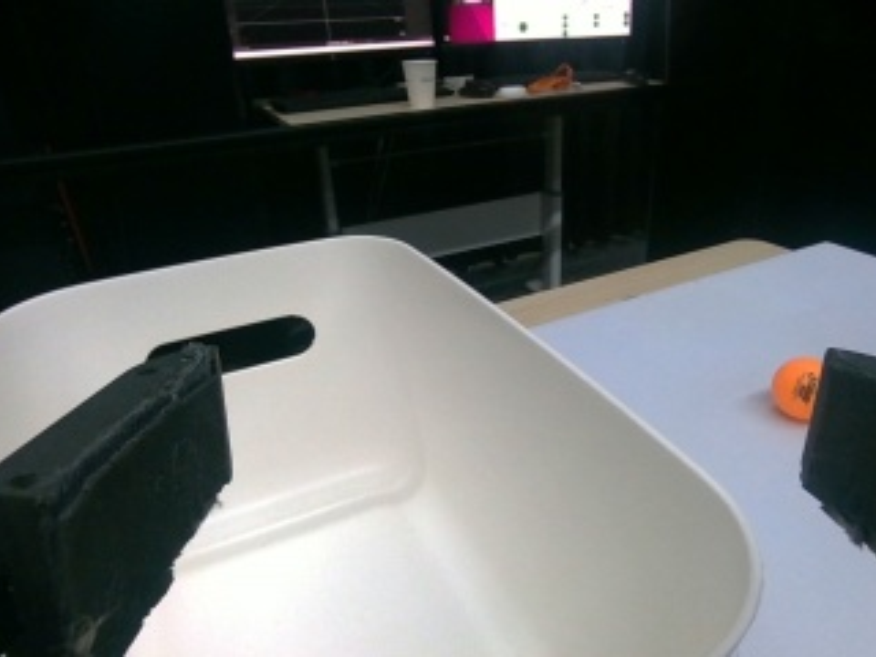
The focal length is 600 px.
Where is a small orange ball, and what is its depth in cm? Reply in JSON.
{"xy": [797, 376], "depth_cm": 38.0}
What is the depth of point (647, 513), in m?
0.162
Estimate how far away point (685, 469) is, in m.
0.143
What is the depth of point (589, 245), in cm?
255.8
